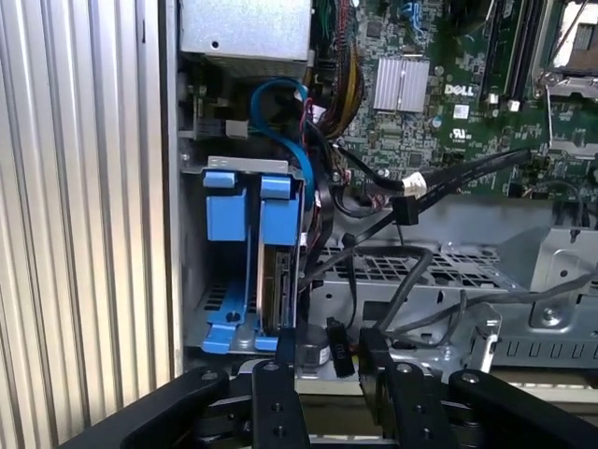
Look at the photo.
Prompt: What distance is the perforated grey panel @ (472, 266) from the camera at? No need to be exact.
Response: about 34 centimeters

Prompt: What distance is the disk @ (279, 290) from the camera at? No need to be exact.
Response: about 23 centimeters

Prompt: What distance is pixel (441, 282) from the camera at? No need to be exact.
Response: about 30 centimeters

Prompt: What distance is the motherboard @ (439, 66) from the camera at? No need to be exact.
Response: about 32 centimeters

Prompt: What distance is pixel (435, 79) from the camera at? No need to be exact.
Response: about 32 centimeters

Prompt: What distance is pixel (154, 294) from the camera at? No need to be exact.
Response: about 39 centimeters

